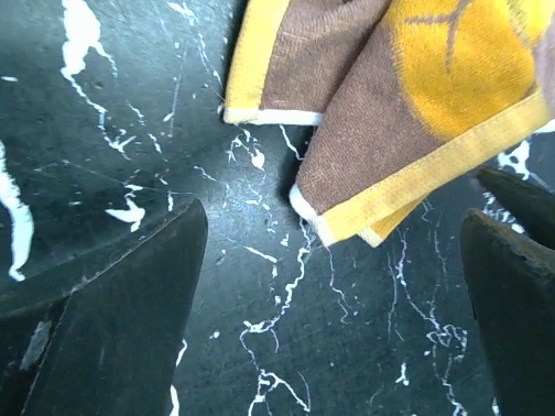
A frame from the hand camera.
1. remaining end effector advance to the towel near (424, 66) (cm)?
roughly 7.7 centimeters
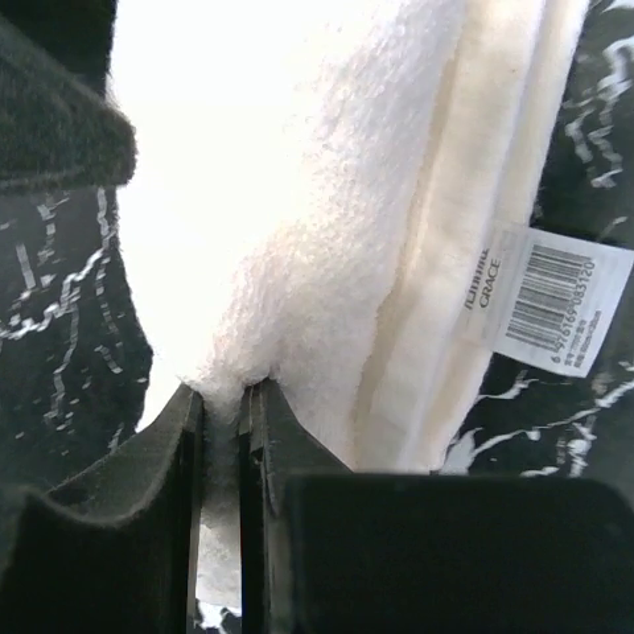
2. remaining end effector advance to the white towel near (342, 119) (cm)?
roughly 1.8 centimeters
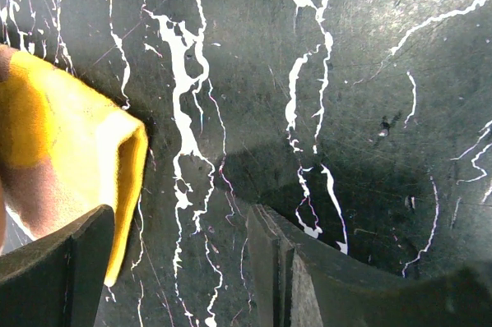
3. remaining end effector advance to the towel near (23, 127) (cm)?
roughly 7.7 centimeters
